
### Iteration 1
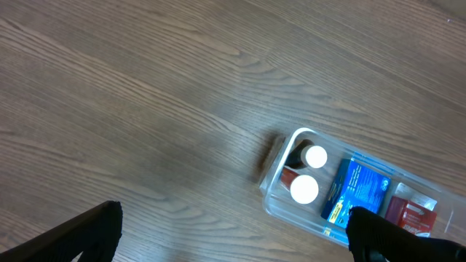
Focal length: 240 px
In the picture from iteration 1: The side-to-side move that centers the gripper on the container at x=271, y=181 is 5.1 cm right.

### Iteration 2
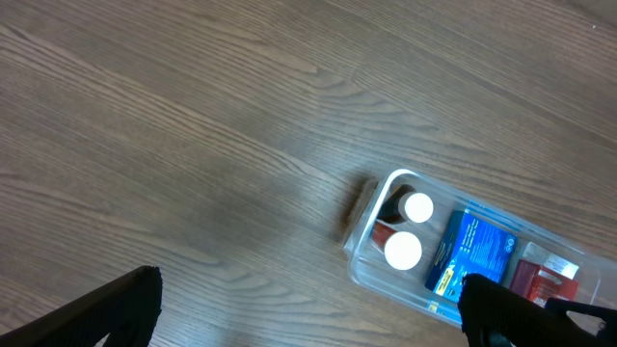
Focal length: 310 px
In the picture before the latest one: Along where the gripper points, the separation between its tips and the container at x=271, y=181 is 19.0 cm.
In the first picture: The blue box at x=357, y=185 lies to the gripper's right.
